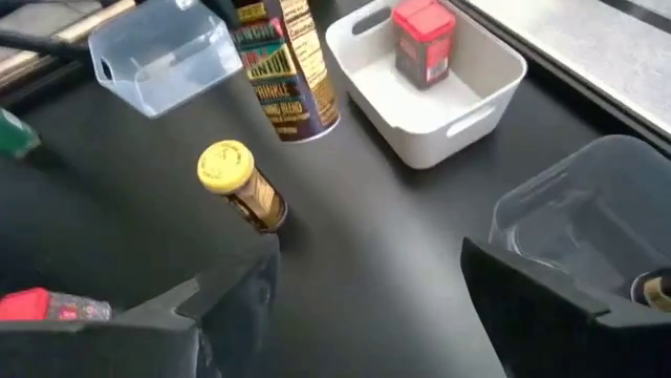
For this image, determine the depth of the spot at pixel (483,202). Round it.
The camera is 36 centimeters from the spot at pixel (483,202).
Please tell me the depth of the red box at (421,41) as seen from the camera. Round it.
37 centimeters.
Depth to the spot at pixel (299,96), please. Round it.
Looks like 22 centimeters.
The spot at pixel (393,42) closer than the spot at pixel (425,133)? Reply YES or NO.
NO
What's the z-distance of the spot at pixel (44,281) from the camera? Round it.
I'd estimate 42 centimeters.
From the camera's point of view, is the spot at pixel (360,167) more than 30 centimeters away? Reply YES or NO.
YES
